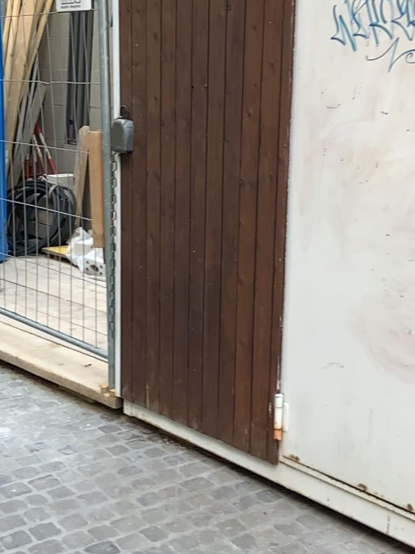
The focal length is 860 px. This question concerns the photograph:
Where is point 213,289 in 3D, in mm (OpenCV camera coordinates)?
(23, 46, 3228)

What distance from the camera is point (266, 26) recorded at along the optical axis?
2868 mm

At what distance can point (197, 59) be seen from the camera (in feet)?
10.3

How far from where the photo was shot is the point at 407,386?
104 inches

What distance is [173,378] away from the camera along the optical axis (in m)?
3.51

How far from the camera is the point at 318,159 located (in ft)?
9.14

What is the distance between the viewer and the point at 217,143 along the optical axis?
310cm

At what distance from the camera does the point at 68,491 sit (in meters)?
3.17

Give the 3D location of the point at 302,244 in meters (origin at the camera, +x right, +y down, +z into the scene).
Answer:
(0.32, -0.11, 2.89)

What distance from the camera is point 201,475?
3333mm

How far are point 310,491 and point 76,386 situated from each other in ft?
4.93

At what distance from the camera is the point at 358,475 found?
2.85 metres

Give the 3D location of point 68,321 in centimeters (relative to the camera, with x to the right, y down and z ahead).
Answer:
(-76, 24, 473)
